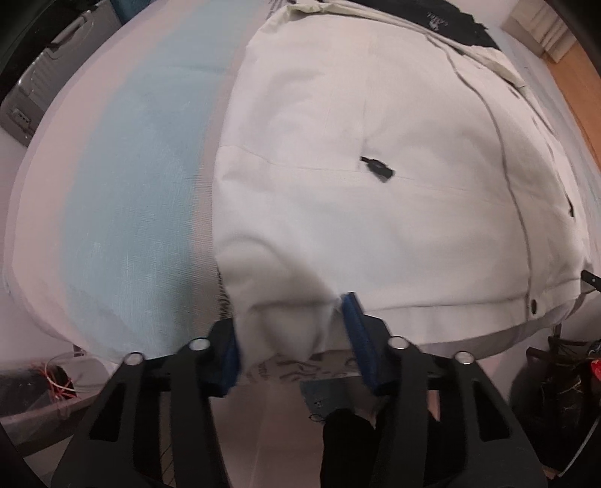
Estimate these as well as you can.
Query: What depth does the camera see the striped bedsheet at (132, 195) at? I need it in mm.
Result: 143 millimetres
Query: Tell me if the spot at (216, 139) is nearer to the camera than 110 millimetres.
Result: nope
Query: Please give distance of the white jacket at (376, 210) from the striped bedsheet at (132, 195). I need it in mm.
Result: 186 millimetres
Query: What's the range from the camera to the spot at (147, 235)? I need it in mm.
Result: 143 millimetres
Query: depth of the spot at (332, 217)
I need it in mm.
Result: 134 millimetres
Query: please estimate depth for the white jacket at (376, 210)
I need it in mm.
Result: 139 millimetres
